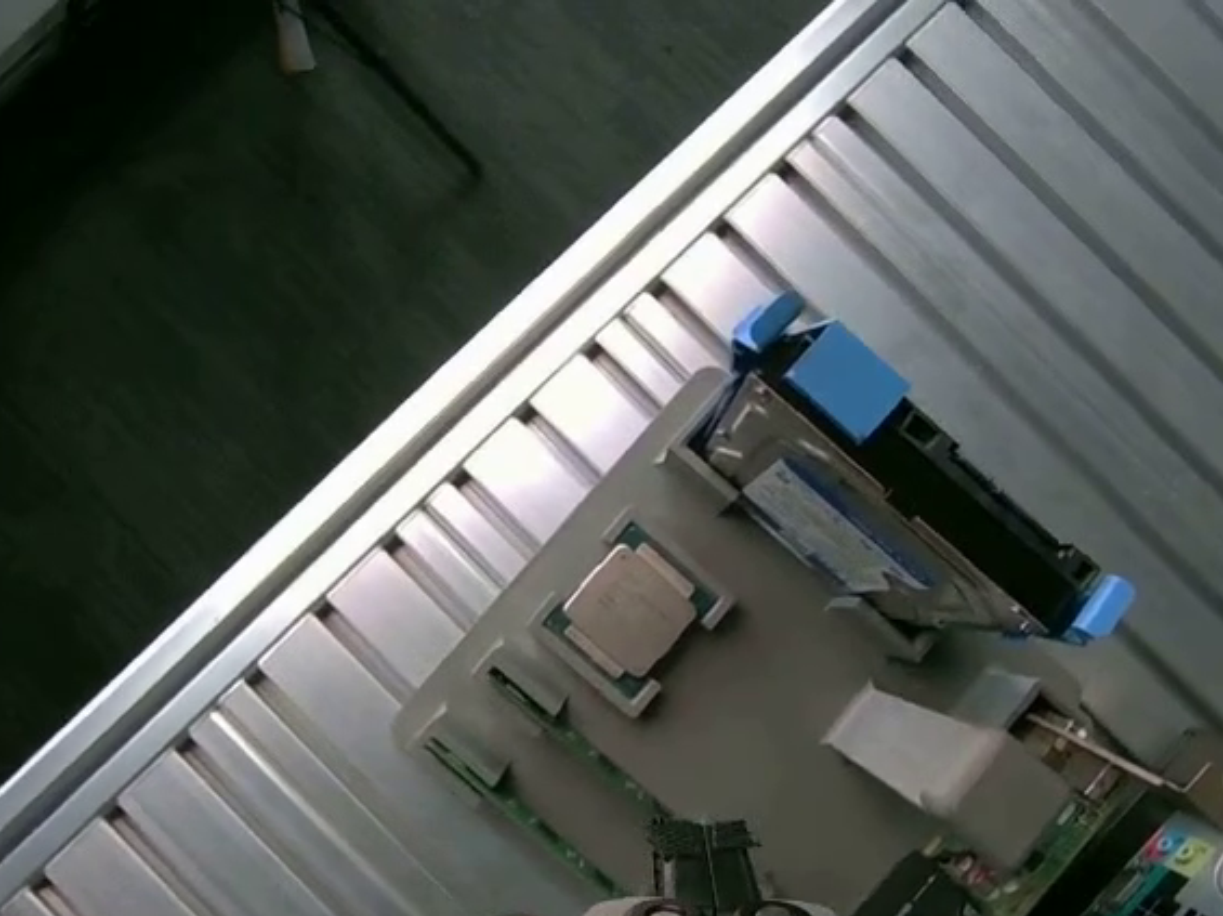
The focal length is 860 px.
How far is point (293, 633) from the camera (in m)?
0.36
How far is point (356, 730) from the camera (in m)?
0.36
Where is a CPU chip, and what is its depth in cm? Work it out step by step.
Location: (637, 609)
Edge pixels: (585, 579), (668, 651)
Size in the image = √((668 − 585)² + (651 − 579)²) = 110 px
Real size ≈ 4.4 cm
Depth = focal length × real size / size in the image = 860 × 4.4 / 110 = 34.4 cm
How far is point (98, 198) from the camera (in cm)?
122.3
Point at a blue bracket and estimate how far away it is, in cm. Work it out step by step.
Location: (845, 388)
Edge pixels: (808, 349), (887, 416)
Size in the image = √((887 − 808)² + (416 − 349)²) = 104 px
Real size ≈ 2.6 cm
Depth = focal length × real size / size in the image = 860 × 2.6 / 104 = 21.5 cm
